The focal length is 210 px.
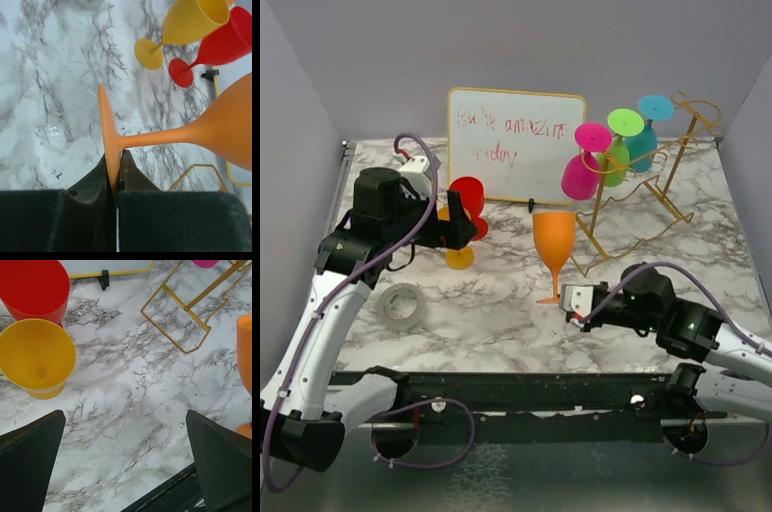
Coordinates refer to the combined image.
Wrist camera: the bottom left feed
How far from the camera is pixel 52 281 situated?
0.265 m

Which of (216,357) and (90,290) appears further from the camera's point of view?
(216,357)

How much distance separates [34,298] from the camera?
10.20 inches

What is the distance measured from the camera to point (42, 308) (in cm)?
25.4

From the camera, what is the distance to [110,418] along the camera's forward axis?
1.377 ft

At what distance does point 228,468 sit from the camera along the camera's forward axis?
8.3 cm

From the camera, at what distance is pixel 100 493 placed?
1.298 ft

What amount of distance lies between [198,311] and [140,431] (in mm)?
344

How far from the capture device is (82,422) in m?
0.401

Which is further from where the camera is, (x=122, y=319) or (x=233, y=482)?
(x=122, y=319)

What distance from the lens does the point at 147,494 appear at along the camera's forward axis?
425 millimetres

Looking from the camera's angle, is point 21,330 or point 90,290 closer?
point 21,330

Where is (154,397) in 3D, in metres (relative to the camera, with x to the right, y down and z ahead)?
(0.065, 0.025, 0.458)

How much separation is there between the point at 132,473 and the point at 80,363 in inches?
9.79

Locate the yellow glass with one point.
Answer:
(36,357)

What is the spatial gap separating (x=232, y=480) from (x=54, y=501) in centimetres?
37.7

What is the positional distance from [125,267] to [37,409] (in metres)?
0.337

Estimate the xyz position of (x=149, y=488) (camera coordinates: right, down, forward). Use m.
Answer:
(0.049, 0.217, 0.428)
